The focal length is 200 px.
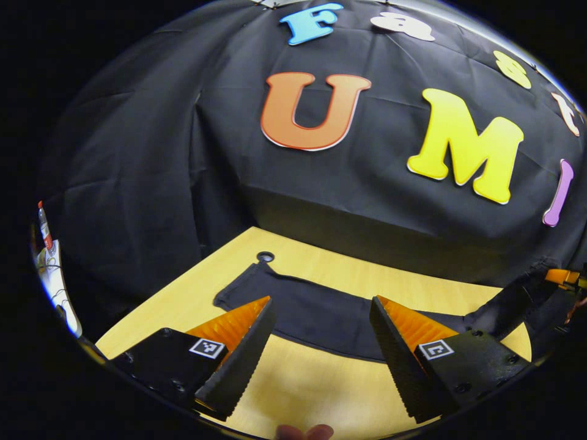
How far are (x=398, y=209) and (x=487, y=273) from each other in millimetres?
451

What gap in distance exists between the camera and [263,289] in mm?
414

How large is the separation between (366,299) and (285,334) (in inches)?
8.37

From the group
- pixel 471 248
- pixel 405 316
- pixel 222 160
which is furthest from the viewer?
pixel 222 160

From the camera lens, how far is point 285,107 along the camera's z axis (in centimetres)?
48.1

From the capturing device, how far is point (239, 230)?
28.67 inches

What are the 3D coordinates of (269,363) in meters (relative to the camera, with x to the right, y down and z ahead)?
(-0.056, 0.271, 0.243)

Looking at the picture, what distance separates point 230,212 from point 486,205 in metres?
0.83

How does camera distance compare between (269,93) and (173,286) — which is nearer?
(173,286)

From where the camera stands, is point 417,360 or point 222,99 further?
point 222,99

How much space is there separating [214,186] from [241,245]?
0.26 m

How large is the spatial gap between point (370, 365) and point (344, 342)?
7.3cm

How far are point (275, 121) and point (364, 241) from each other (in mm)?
482

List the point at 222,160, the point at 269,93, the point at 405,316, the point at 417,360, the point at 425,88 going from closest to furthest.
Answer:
the point at 417,360
the point at 405,316
the point at 425,88
the point at 269,93
the point at 222,160

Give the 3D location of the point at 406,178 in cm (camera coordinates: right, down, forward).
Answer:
(27.9, -12.1, 42.0)

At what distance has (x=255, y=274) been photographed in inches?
18.20

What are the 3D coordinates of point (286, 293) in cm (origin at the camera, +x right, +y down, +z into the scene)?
(-2.1, 18.6, 41.0)

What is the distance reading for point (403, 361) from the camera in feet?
0.19

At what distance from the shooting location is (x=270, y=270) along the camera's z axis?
477 millimetres

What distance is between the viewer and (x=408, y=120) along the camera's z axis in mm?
361

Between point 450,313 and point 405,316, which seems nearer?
point 405,316

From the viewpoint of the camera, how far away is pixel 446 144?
337 millimetres

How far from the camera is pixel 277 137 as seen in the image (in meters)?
0.52
